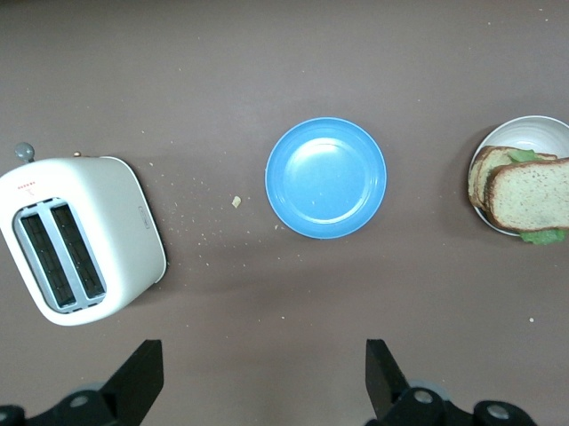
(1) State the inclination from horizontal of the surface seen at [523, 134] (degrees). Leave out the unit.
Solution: 15
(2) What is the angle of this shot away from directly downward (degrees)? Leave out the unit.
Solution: 8
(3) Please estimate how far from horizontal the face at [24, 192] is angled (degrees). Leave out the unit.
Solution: 4
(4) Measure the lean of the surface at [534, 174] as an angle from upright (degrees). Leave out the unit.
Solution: 88
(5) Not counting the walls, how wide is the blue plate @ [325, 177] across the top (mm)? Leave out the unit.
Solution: 184
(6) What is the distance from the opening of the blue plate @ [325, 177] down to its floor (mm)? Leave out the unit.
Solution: 14
